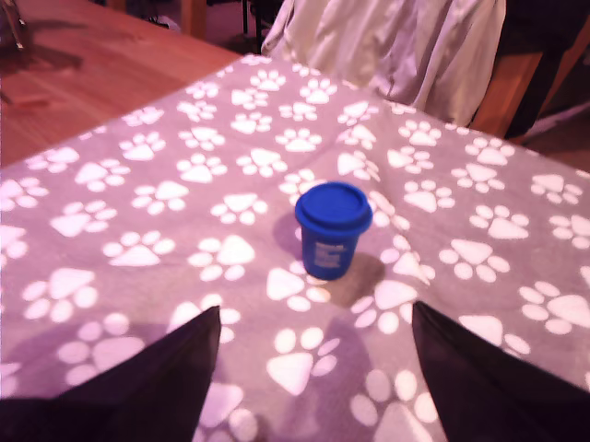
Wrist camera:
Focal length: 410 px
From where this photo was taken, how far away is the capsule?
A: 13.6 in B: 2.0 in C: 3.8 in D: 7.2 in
D
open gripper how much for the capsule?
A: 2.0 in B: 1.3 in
B
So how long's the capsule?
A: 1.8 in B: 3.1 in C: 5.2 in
A
